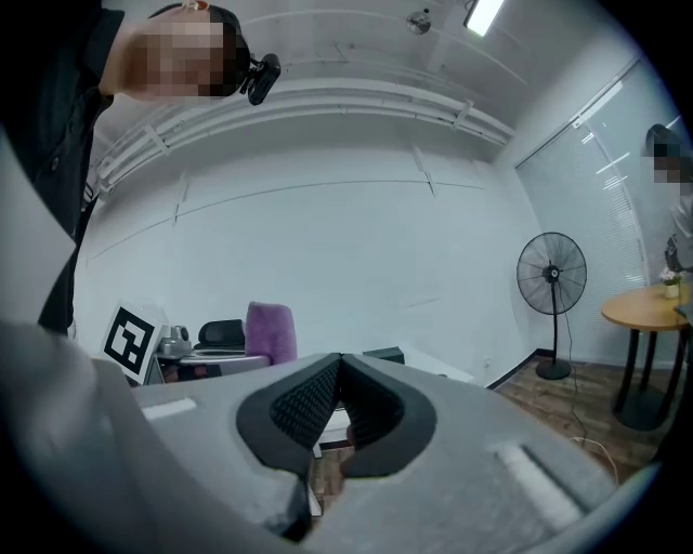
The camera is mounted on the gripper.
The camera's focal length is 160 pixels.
Prompt: I'm trying to tell which is farther from the camera, the surface at (357, 419) or the surface at (310, 250).
Response: surface at (310, 250)

Prompt: What is the depth value of the surface at (230, 365) in centimetres? Digits only.
Response: 13.1

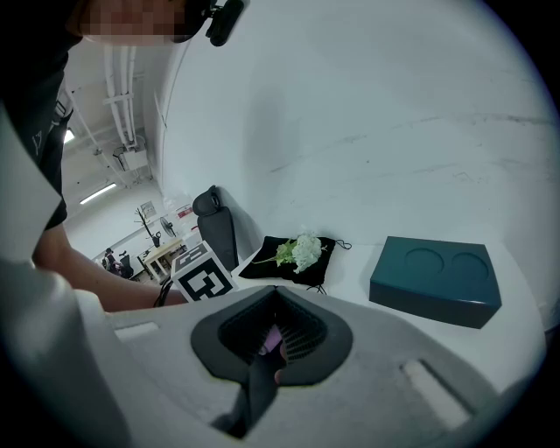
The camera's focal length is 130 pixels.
Prompt: I'm trying to tell which is farther from the camera, the surface at (263, 336) or the surface at (213, 120).
Response: surface at (213, 120)

Prompt: What is the depth value of the surface at (340, 131) in centimetres? Digits only.
Response: 28.3

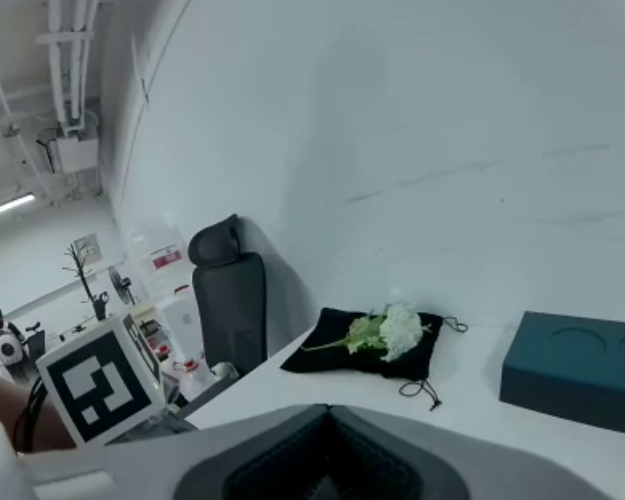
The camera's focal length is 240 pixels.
Prompt: I'm trying to tell which is farther from the camera, the surface at (205, 215) or the surface at (359, 258).
Response: surface at (205, 215)

Prompt: What is the depth value of the surface at (186, 108) in centimetres? Digits only.
Response: 98.5

